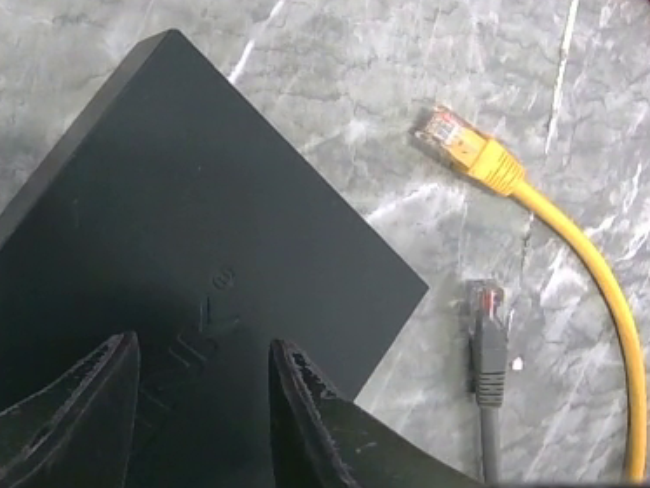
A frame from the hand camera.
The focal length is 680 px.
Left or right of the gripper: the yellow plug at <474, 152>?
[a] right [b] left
a
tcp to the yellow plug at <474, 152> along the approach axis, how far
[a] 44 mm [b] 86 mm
b
